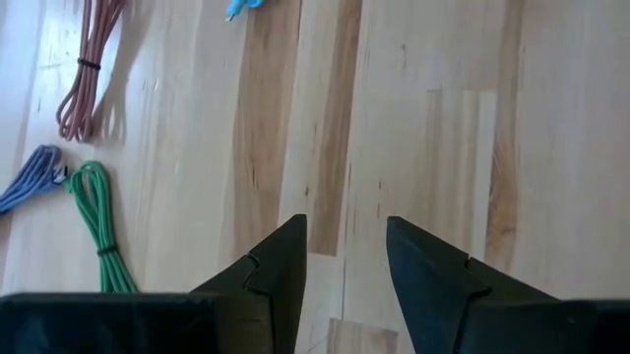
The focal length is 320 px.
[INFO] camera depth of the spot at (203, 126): 9.7 inches.
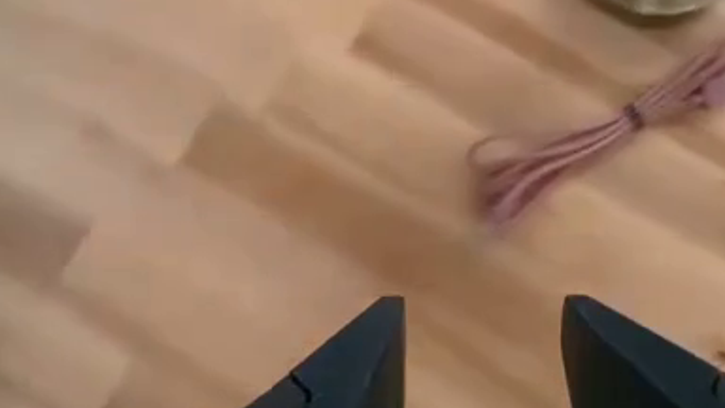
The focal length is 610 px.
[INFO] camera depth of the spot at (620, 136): 12.2 inches.
